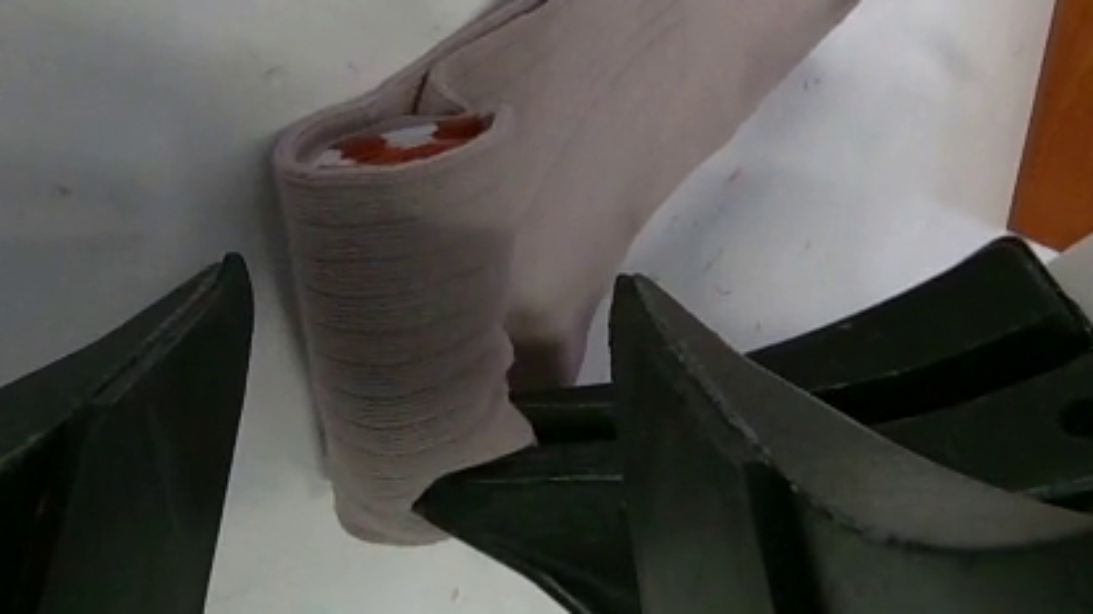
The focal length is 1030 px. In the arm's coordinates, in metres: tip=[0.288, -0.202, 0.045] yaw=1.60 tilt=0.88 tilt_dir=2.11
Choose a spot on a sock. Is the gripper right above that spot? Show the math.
Sock: pixel (465, 203)
Going straight down, the gripper lands at: (368, 255)
Offset right in the picture ≈ 0.016 m
Offset up in the picture ≈ 0.005 m
Picture right, in the arm's axes = (cos(yaw), sin(yaw)) = (cos(1.60), sin(1.60)) = (-0.029, 1.000)
Picture up, in the arm's axes = (-sin(yaw), cos(yaw)) = (-1.000, -0.029)
Move = offset right * picture right + offset up * picture up = 0.016 * (-0.029, 1.000) + 0.005 * (-1.000, -0.029) = (-0.005, 0.016) m
Goal = tip + move = (0.288, -0.202) + (-0.005, 0.016) = (0.283, -0.186) m
Length of the move = sqrt((-0.005)^2 + 0.016^2) = 0.017 m
Lined up (within 0.02 m)? 0.017 < 0.02, so yes
